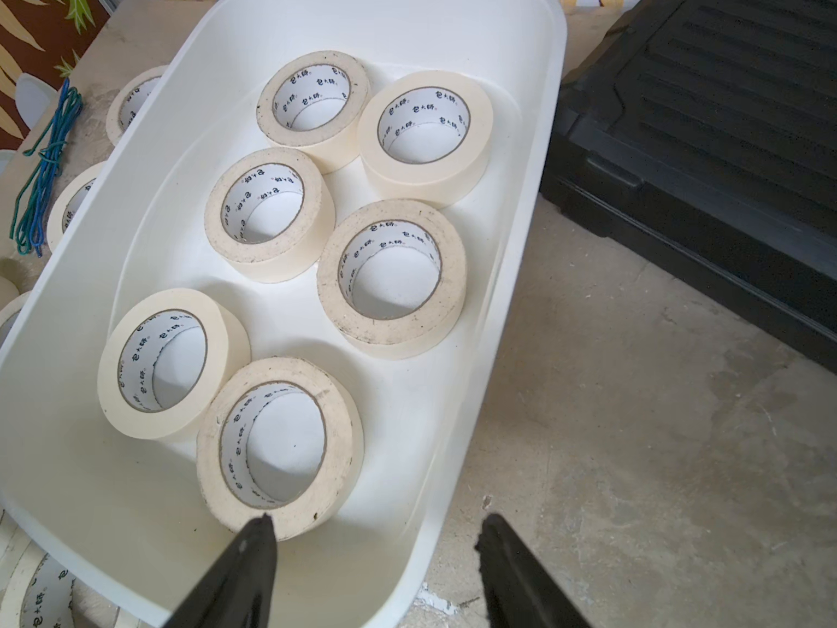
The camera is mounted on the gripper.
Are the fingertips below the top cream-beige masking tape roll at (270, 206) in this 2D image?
yes
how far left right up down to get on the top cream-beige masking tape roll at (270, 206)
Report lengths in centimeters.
10.5cm to the left; 2.4cm up
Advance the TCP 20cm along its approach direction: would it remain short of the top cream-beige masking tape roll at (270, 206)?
yes
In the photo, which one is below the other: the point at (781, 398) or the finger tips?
the finger tips
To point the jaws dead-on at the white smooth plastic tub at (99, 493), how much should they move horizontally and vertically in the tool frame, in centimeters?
19.7cm to the left; 13.0cm down
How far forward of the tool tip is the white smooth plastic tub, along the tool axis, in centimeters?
about 12.3cm
